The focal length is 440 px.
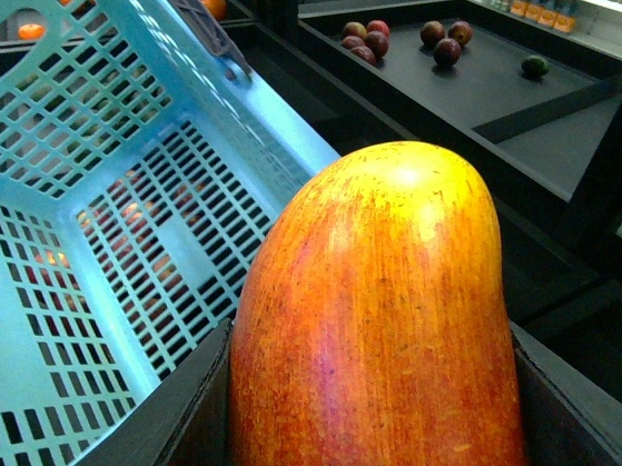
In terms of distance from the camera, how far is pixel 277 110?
247 millimetres

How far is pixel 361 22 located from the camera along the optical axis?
1513 mm

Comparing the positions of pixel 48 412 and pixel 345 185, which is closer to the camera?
pixel 345 185

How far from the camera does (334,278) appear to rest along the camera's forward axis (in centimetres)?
7.4

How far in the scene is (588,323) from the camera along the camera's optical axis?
55.8 centimetres

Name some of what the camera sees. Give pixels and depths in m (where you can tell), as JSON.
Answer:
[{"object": "dark shelf", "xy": [467, 88]}, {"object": "basket", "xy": [67, 137], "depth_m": 0.489}, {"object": "mango", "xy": [378, 327], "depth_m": 0.071}, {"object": "avocado", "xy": [534, 66], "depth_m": 1.275}]

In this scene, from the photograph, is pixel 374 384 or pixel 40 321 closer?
pixel 374 384

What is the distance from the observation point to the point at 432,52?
139.8 cm

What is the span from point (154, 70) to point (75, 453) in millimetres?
358

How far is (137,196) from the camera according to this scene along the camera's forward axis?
495 millimetres

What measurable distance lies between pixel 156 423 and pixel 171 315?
1.290 feet

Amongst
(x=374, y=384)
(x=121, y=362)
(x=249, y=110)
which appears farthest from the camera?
(x=121, y=362)

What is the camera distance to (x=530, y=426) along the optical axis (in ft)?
0.27

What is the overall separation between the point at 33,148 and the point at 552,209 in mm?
736

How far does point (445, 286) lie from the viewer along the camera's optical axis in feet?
0.24

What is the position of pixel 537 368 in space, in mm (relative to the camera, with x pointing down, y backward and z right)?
(24, -78, 41)

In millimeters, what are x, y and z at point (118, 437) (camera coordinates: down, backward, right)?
(30, -65, -28)

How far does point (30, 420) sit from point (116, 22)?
344 millimetres
